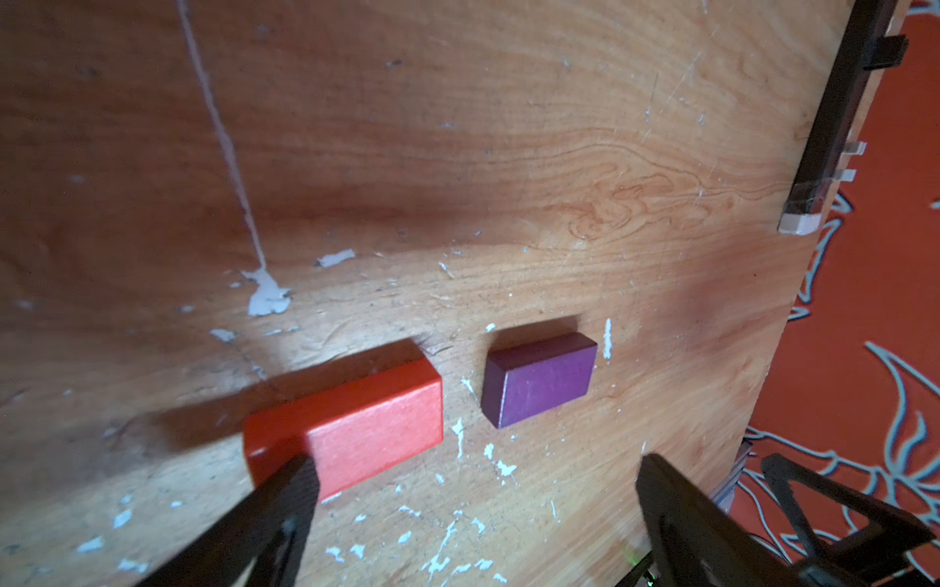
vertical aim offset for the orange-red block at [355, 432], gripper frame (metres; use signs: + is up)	0.004
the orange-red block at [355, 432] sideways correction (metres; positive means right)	-0.037
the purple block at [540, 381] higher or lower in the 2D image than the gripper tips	higher
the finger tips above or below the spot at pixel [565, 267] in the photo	below
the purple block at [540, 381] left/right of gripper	right
